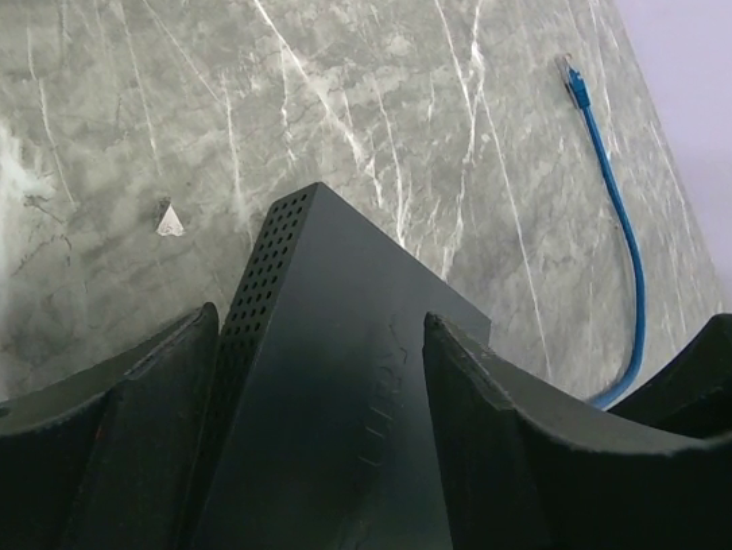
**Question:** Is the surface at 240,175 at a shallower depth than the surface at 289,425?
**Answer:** nope

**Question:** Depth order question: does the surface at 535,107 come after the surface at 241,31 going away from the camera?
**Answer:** yep

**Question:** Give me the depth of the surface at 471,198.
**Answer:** 27.5 centimetres

